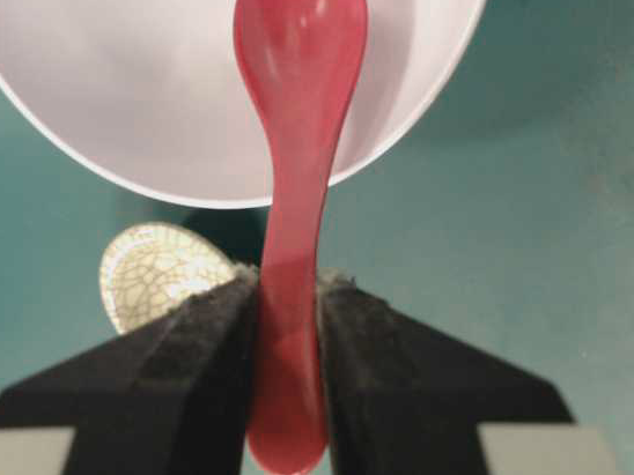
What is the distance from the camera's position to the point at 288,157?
0.550 ft

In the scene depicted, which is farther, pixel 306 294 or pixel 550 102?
pixel 550 102

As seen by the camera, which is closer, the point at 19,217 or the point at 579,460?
the point at 579,460

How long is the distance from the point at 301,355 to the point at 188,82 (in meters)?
0.121

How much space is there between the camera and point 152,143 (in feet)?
0.744

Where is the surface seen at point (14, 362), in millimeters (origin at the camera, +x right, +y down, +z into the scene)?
(-148, 61, 362)

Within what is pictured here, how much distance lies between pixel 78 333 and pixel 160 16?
0.163 m

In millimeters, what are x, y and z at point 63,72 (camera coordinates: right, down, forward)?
(-76, -50, 225)

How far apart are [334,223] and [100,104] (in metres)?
0.097

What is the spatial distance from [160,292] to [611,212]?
6.73 inches

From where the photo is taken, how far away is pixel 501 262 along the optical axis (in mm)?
268

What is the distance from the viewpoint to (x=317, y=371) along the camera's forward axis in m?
0.151

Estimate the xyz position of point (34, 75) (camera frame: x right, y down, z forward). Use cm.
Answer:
(-8.3, -4.8, 22.0)

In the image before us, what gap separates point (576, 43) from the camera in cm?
23.4

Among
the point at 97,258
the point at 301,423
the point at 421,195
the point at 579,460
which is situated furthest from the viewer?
the point at 97,258

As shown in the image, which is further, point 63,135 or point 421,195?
point 421,195

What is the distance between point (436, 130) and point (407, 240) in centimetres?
4.3

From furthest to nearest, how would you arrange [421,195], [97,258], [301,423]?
[97,258]
[421,195]
[301,423]

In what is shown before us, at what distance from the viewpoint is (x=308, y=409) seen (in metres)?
0.148

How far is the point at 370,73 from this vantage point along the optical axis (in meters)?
0.218

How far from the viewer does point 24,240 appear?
329mm

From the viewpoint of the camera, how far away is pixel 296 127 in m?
0.170

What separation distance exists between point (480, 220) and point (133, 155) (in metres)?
0.121
